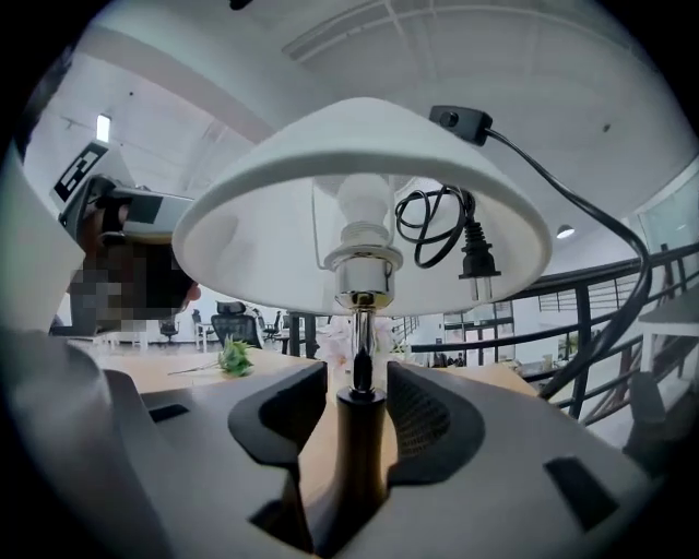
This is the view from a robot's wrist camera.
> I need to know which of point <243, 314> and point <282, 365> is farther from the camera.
point <243, 314>
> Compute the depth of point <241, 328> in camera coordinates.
156.5 cm
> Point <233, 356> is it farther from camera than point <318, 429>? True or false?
true
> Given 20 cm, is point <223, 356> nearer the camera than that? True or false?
false
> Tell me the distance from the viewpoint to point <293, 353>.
111.5 cm
